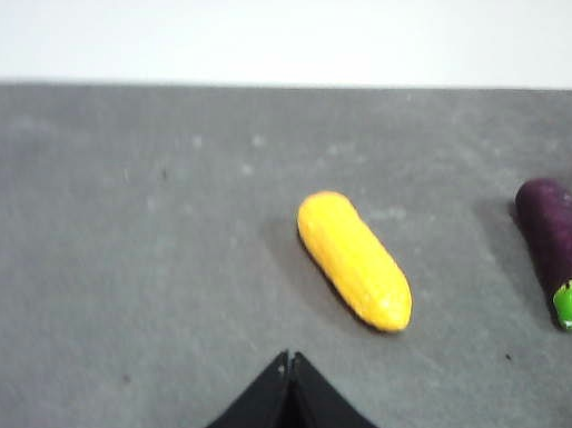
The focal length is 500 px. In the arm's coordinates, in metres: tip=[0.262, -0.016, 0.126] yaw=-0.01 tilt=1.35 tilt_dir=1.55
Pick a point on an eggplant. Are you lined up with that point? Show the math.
Eggplant: pixel (559, 251)
Going straight down, the gripper lands: below the picture
Offset right in the picture ~ 0.189 m
Offset up in the picture ~ 0.202 m
Picture right, in the arm's axes = (cos(yaw), sin(yaw)) = (cos(-0.01), sin(-0.01)) = (1.000, -0.010)
Picture up, in the arm's axes = (-sin(yaw), cos(yaw)) = (0.010, 1.000)
Move = offset right * picture right + offset up * picture up = 0.189 * (1.000, -0.010) + 0.202 * (0.010, 1.000) = (0.191, 0.200) m
Goal = tip + move = (0.262, -0.016) + (0.191, 0.200) = (0.453, 0.184) m
Length of the move = sqrt(0.191**2 + 0.200**2) = 0.277 m
Lined up (within 0.02 m)? 0.277 >= 0.02, so no
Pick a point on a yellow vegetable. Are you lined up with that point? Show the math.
Yellow vegetable: pixel (354, 259)
Going straight down, the gripper lands: below the picture
Offset right in the picture ~ 0.044 m
Offset up in the picture ~ 0.171 m
Picture right, in the arm's axes = (cos(yaw), sin(yaw)) = (cos(-0.01), sin(-0.01)) = (1.000, -0.010)
Picture up, in the arm's axes = (-sin(yaw), cos(yaw)) = (0.010, 1.000)
Move = offset right * picture right + offset up * picture up = 0.044 * (1.000, -0.010) + 0.171 * (0.010, 1.000) = (0.046, 0.171) m
Goal = tip + move = (0.262, -0.016) + (0.046, 0.171) = (0.308, 0.155) m
Length of the move = sqrt(0.046**2 + 0.171**2) = 0.177 m
Lined up (within 0.02 m)? 0.177 >= 0.02, so no
